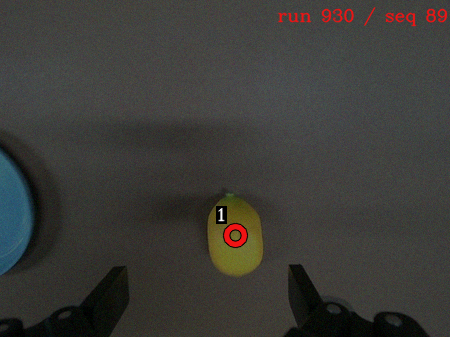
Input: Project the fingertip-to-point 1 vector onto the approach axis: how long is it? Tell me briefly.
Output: Looks like 9.8 cm.
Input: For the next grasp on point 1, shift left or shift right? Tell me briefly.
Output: Going by the photo, right.
